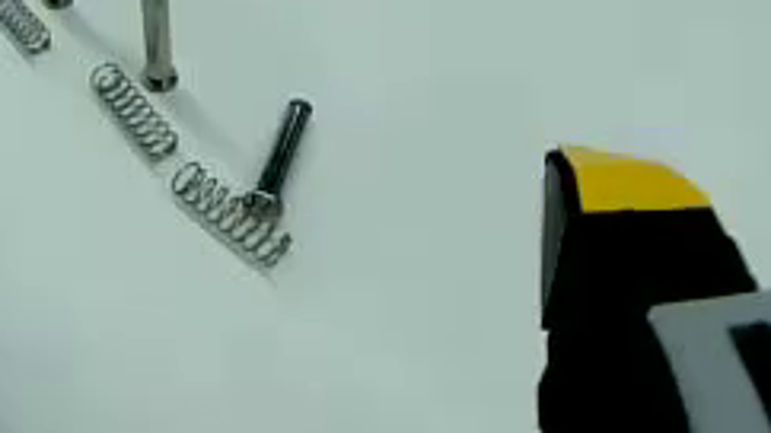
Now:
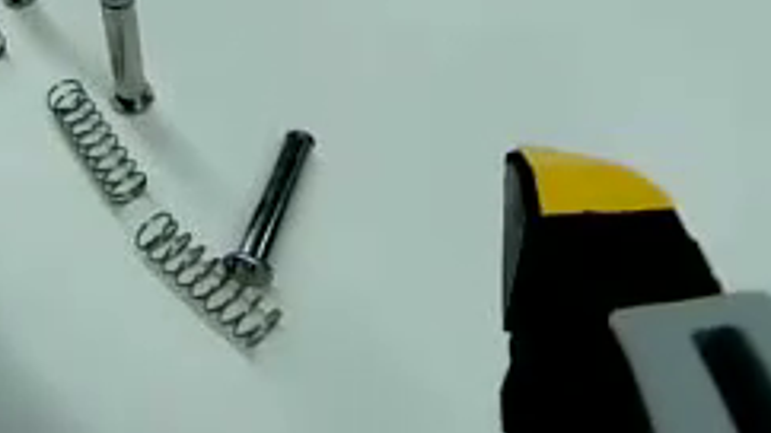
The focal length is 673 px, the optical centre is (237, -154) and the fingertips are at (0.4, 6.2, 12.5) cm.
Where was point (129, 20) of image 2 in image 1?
[163, 11]
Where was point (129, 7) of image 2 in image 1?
[163, 0]
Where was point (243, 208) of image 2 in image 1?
[259, 158]
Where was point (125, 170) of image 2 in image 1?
[160, 132]
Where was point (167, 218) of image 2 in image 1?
[196, 166]
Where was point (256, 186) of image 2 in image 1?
[268, 141]
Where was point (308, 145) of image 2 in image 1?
[307, 111]
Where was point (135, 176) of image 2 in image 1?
[168, 137]
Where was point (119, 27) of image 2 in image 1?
[155, 16]
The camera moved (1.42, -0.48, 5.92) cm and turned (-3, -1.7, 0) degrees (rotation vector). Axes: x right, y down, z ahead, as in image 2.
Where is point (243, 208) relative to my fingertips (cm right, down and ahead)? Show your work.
In image 1: (259, 158)
Lens distortion: too large to triangulate
Depth ≈ 20.3 cm
Right of the camera ≈ 0.2 cm
Down from the camera ≈ 12.2 cm
From the fingertips = (right, down, depth) − fingertips = (0.2, 12.2, 20.3) − (0.4, 6.2, 12.5) = (-0.2, 6.0, 7.8) cm
Between the fingers? no
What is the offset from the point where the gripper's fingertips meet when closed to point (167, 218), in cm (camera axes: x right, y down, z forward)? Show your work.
In image 1: (196, 166)
Lens distortion: too large to triangulate
Depth ≈ 19.1 cm
Right of the camera ≈ -2.3 cm
Down from the camera ≈ 11.9 cm
From the fingertips = (right, down, depth) − fingertips = (-2.3, 11.9, 19.1) − (0.4, 6.2, 12.5) = (-2.7, 5.7, 6.6) cm
Between the fingers? no
